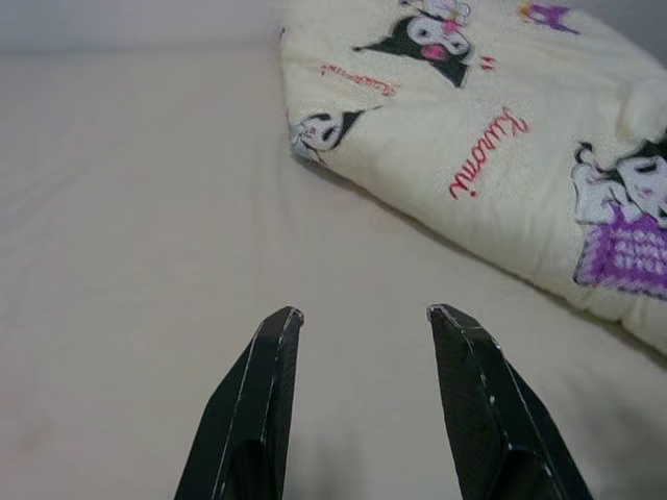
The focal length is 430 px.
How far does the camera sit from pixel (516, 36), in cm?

I'd say 77.9 centimetres.

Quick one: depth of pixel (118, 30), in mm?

Roughly 857 millimetres.

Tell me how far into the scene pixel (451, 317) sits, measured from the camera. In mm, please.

About 98 millimetres.

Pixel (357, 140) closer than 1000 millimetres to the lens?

Yes.

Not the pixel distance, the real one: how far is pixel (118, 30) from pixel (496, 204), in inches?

~32.6 inches

